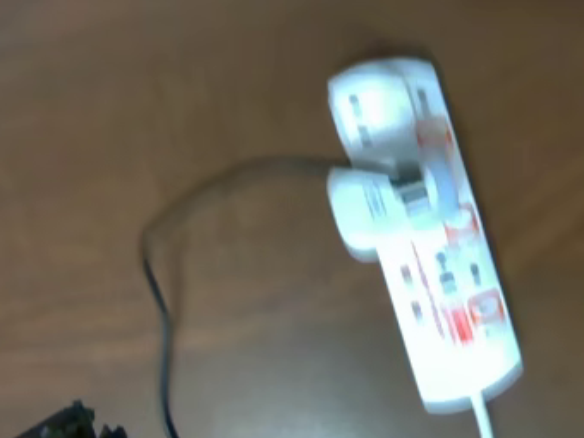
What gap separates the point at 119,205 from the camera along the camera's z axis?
15.39 inches

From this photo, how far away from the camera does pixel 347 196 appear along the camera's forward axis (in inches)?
11.91

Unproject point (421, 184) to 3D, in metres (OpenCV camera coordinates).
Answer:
(0.070, -0.018, 0.294)

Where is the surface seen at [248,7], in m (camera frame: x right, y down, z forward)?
(-0.027, -0.139, 0.376)

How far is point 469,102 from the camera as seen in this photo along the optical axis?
34.6cm

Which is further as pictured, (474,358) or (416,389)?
(416,389)

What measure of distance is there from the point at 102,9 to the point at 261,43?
11.3cm

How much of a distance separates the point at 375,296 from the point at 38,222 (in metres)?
0.235

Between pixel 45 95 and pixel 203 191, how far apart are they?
13.0 cm

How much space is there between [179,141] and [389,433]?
236 millimetres

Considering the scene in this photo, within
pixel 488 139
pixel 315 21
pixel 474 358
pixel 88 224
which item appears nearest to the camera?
pixel 474 358

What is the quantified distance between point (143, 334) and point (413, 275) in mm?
186

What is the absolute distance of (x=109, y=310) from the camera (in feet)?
1.282

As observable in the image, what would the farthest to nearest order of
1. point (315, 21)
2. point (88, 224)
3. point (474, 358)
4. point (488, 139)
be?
point (88, 224) > point (315, 21) > point (488, 139) > point (474, 358)

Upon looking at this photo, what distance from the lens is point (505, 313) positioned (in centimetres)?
32.0

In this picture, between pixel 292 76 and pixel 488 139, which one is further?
pixel 292 76

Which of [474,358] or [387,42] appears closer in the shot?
[474,358]

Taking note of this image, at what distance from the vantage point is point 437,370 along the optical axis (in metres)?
0.322

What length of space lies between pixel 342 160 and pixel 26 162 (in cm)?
21.8

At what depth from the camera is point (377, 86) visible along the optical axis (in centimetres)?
32.9

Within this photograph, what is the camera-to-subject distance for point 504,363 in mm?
315

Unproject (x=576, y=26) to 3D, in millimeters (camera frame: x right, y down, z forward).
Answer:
(178, -121, 333)

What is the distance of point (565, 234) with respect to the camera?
33.2 cm
